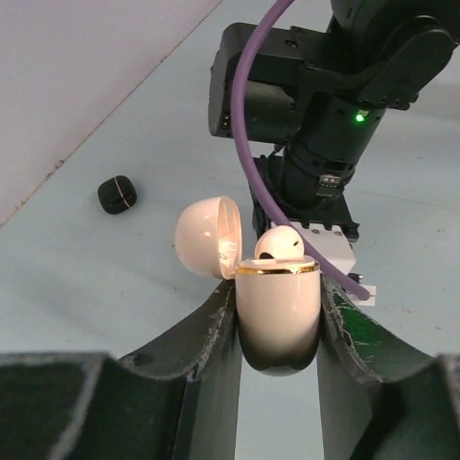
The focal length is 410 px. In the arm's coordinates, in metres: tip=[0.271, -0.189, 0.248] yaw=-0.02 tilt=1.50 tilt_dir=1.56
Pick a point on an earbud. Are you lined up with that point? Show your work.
Earbud: at (280, 244)
Going straight down, the gripper lands at: (283, 283)
Error right in the image ~ 0.004 m
Error up in the image ~ -0.001 m
Image right, in the arm's axes = (cos(yaw), sin(yaw)) = (cos(-0.02), sin(-0.02)) = (1.000, -0.020)
Image up, in the arm's axes = (-sin(yaw), cos(yaw)) = (0.020, 1.000)
Move = error right * image right + error up * image up = 0.004 * (1.000, -0.020) + (-0.001) * (0.020, 1.000) = (0.004, -0.001) m
Target = tip + move = (0.271, -0.189) + (0.004, -0.001) = (0.275, -0.190) m
Length of the move = sqrt(0.004**2 + (-0.001)**2) = 0.004 m
Lined up (within 0.02 m)? 0.004 < 0.02, so yes
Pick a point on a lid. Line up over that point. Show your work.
Lid: at (209, 222)
Going straight down, the gripper lands at: (283, 283)
Error right in the image ~ -0.009 m
Error up in the image ~ -0.009 m, ignoring height (the point only appears above the landing spot because of the viewpoint)
Image right, in the arm's axes = (cos(yaw), sin(yaw)) = (cos(-0.02), sin(-0.02)) = (1.000, -0.020)
Image up, in the arm's axes = (-sin(yaw), cos(yaw)) = (0.020, 1.000)
Move = error right * image right + error up * image up = -0.009 * (1.000, -0.020) + (-0.009) * (0.020, 1.000) = (-0.009, -0.009) m
Target = tip + move = (0.271, -0.189) + (-0.009, -0.009) = (0.262, -0.198) m
Length of the move = sqrt((-0.009)**2 + (-0.009)**2) = 0.013 m
Lined up to begin with (within 0.02 m)? 0.013 < 0.02, so yes
